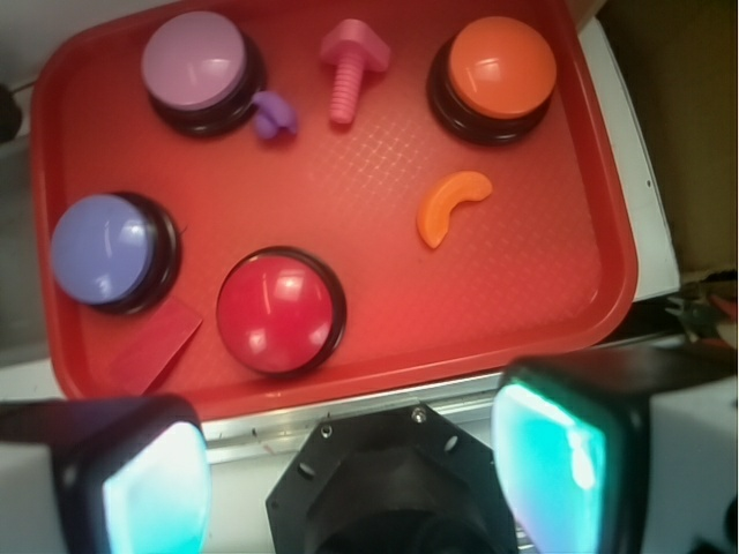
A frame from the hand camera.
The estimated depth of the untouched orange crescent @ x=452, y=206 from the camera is 25.8 cm.
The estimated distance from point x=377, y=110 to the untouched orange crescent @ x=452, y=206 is 8.9 cm.
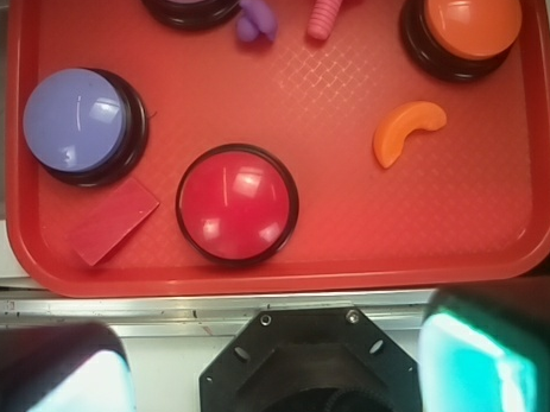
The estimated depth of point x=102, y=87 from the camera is 26.4 cm.
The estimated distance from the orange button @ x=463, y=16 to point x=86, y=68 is 27.9 cm.
